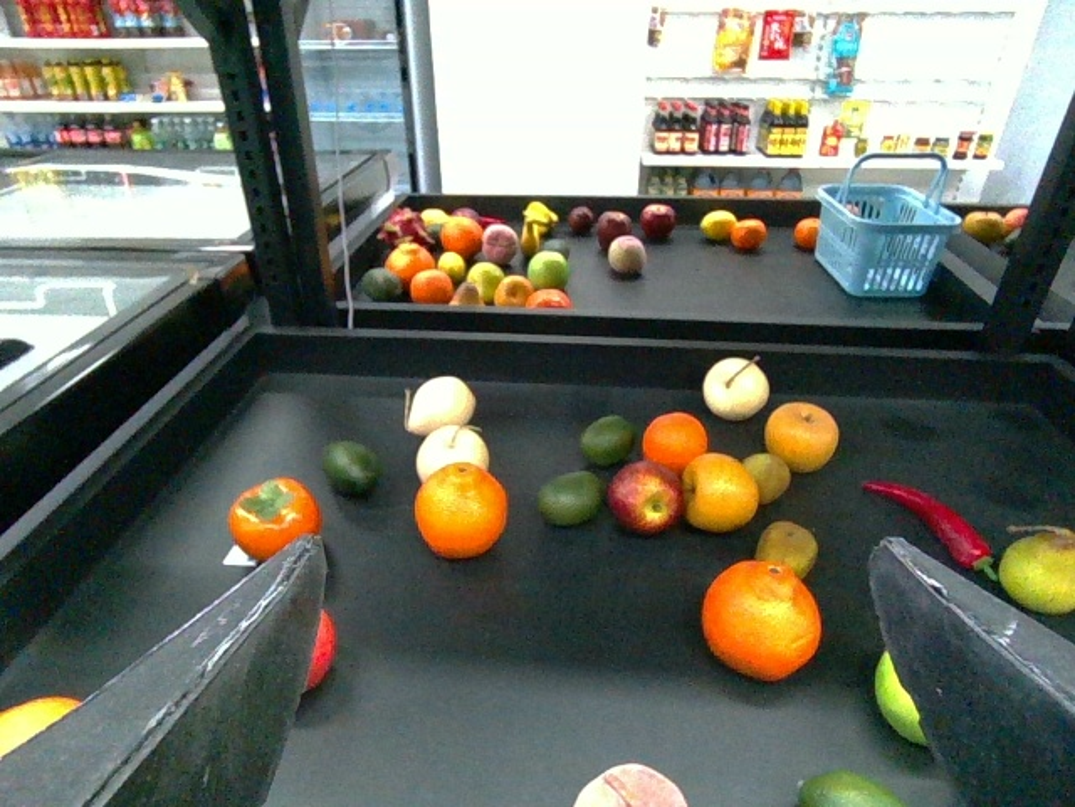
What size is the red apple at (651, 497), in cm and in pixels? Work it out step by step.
Actual size ≈ 8.1 cm
Edges: (607, 497), (682, 497)
Apparent size = 682 − 607 = 75 px
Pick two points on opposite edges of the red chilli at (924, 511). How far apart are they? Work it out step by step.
Actual size ≈ 14.5 cm
Edges: (886, 481), (992, 565)
Apparent size = √((992 − 886)² + (565 − 481)²) = 135 px
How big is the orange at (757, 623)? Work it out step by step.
Actual size ≈ 9.5 cm
Edges: (719, 658), (802, 583)
Apparent size = √((802 − 719)² + (658 − 583)²) = 112 px
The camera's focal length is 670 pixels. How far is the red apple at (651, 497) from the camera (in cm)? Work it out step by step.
Depth = focal length × actual size / apparent size = 670 × 8.1 / 75 = 72.4 cm
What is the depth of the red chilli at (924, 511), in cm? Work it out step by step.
Depth = focal length × actual size / apparent size = 670 × 14.5 / 135 = 72.0 cm
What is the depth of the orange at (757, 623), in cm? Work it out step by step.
Depth = focal length × actual size / apparent size = 670 × 9.5 / 112 = 56.8 cm
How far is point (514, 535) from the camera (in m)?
0.737
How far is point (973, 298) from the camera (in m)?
1.193
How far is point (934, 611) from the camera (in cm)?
8.6
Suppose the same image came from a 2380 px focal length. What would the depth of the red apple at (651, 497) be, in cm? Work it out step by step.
Depth = focal length × actual size / apparent size = 2380 × 8.1 / 75 = 257.0 cm
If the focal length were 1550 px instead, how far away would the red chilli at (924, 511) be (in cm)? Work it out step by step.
Depth = focal length × actual size / apparent size = 1550 × 14.5 / 135 = 166.5 cm
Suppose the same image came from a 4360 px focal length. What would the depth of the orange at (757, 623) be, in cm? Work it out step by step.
Depth = focal length × actual size / apparent size = 4360 × 9.5 / 112 = 369.8 cm
